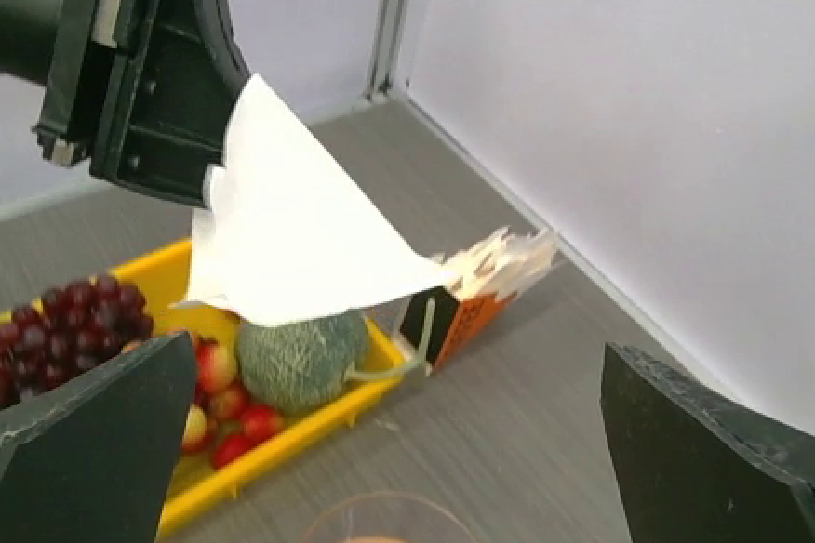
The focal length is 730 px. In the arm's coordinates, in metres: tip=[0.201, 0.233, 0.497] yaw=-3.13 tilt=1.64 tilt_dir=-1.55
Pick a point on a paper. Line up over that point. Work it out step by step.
Paper: pixel (294, 248)
Where the gripper would land: below the picture
Gap right in the picture ≈ -0.028 m
Gap up in the picture ≈ 0.107 m
Picture right, in the arm's axes = (cos(yaw), sin(yaw)) = (cos(-3.13), sin(-3.13)) = (-1.000, -0.012)
Picture up, in the arm's axes = (-sin(yaw), cos(yaw)) = (0.012, -1.000)
Move = gap right · picture right + gap up · picture up = -0.028 · (-1.000, -0.012) + 0.107 · (0.012, -1.000) = (0.029, -0.107) m
Goal = tip + move = (0.201, 0.233) + (0.029, -0.107) = (0.230, 0.126) m
Length of the move = √(0.029² + (-0.107)²) = 0.111 m
Already lined up (within 0.02 m)? 0.111 ≥ 0.02, so no
